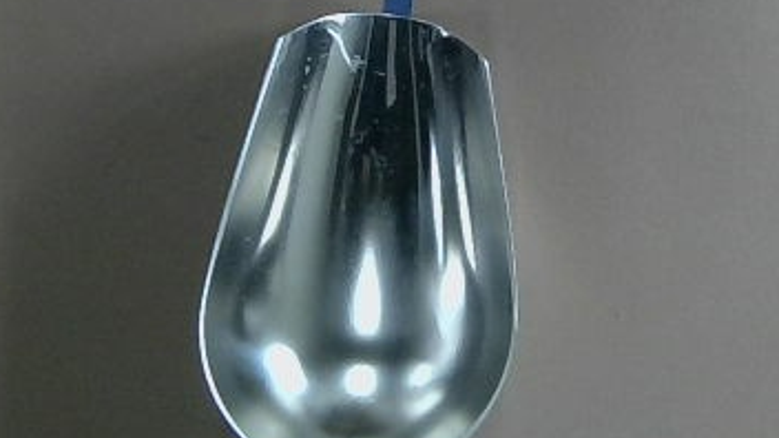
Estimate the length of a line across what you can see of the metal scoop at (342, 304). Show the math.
Real size ≈ 9.7 cm
Edge pixels: (209, 271), (509, 346)
Apparent size = sqrt((509 - 209)^2 + (346 - 271)^2) = 309 px
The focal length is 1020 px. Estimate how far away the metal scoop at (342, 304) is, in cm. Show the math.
Depth = focal length * real size / apparent size = 1020 * 9.7 / 309 = 32.0 cm
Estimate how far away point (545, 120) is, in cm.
35.8
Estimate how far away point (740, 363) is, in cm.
36.2
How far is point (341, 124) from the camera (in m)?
0.335
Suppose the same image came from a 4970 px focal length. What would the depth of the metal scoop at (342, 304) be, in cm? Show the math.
Depth = focal length * real size / apparent size = 4970 * 9.7 / 309 = 156.0 cm
